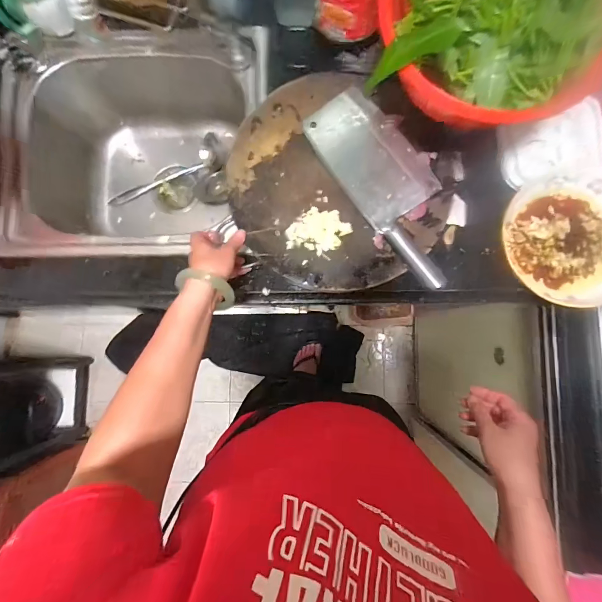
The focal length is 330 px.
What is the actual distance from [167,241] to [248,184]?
16.4 cm

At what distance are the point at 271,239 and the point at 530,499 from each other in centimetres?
43.7

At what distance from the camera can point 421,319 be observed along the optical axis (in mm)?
1179

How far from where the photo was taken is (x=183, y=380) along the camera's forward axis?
14.59 inches

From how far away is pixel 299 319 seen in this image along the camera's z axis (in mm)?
1298

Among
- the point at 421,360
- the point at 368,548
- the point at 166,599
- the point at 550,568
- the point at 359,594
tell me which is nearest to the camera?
the point at 166,599

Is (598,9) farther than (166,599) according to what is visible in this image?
Yes

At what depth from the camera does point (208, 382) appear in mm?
1276

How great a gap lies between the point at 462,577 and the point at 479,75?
0.47m

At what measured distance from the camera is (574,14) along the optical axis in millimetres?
343

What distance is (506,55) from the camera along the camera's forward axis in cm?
34.9

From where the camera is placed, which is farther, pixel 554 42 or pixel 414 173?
pixel 414 173

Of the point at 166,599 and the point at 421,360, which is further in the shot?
the point at 421,360

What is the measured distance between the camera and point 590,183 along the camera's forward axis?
505 millimetres

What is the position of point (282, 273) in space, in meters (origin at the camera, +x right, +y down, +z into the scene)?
(-0.027, -0.041, 0.486)

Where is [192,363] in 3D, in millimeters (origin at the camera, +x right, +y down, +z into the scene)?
(-128, 74, 387)

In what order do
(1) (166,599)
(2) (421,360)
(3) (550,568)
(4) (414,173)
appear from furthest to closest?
1. (2) (421,360)
2. (4) (414,173)
3. (3) (550,568)
4. (1) (166,599)

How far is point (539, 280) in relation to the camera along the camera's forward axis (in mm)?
496

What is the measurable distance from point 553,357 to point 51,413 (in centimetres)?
144.5

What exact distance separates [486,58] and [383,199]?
7.22 inches

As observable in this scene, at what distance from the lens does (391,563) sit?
206 millimetres

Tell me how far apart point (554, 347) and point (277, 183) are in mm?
485

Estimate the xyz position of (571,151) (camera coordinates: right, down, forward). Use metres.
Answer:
(0.413, -0.228, 0.504)
